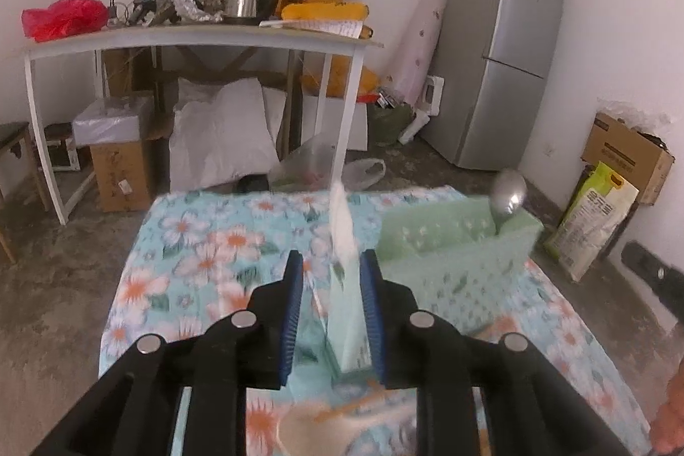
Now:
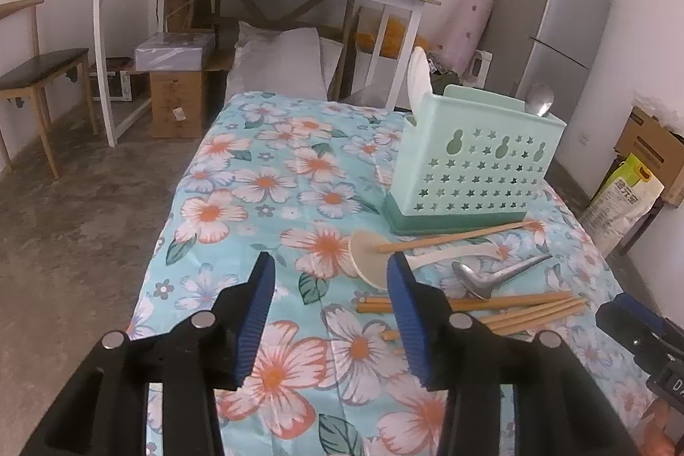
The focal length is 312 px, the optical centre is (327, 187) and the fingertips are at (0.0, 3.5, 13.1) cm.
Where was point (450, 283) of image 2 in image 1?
[401, 439]
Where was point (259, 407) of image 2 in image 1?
out of view
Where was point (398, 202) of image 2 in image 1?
[337, 355]
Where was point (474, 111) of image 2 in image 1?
[421, 264]
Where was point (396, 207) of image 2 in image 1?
[335, 358]
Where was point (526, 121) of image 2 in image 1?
[490, 247]
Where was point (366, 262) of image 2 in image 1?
[301, 443]
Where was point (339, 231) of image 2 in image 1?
[271, 401]
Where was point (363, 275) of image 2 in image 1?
out of view
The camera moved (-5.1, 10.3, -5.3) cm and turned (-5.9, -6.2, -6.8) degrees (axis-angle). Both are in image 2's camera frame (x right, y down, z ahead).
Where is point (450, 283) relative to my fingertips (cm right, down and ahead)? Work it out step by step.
Match in image 1: (401, 439)
Lens distortion: too large to triangulate
Depth ~ 24.8 cm
Right of the camera ~ 10.8 cm
Down from the camera ~ 8.4 cm
Offset = (right, down, depth) - fingertips = (10.8, 8.4, 24.8) - (0.0, 3.5, 13.1) = (10.8, 4.9, 11.7) cm
Would the fingertips close on that exact spot? no
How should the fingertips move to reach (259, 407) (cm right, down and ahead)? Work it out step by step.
Match in image 1: out of view, so can't triangulate
Depth ~ 14.3 cm
Right of the camera ~ -3.9 cm
Down from the camera ~ 12.6 cm
Offset = (right, down, depth) - fingertips = (-3.9, 12.6, 14.3) - (0.0, 3.5, 13.1) = (-3.9, 9.1, 1.2) cm
Would the fingertips close on that exact spot? no
